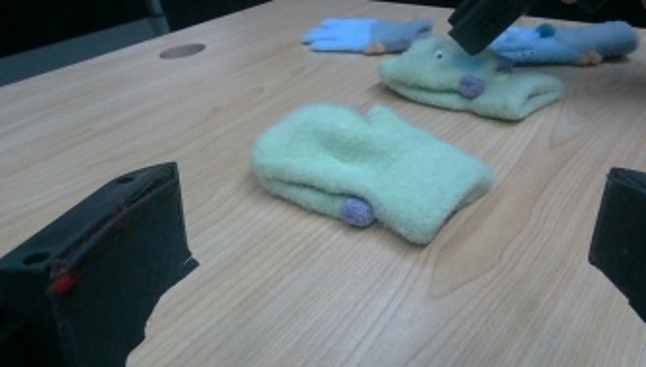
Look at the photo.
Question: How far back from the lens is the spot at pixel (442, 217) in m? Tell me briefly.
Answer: It's 0.175 metres away.

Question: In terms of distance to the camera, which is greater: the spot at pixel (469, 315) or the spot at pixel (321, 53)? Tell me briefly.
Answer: The spot at pixel (321, 53) is more distant.

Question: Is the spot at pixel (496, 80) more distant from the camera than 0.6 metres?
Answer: no

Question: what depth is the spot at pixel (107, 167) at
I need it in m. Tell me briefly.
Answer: About 0.272 metres.

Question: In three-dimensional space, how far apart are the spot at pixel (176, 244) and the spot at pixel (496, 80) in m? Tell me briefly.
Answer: Best guess: 0.238 metres.

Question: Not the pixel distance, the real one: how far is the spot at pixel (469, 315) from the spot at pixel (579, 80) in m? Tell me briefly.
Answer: About 0.232 metres.

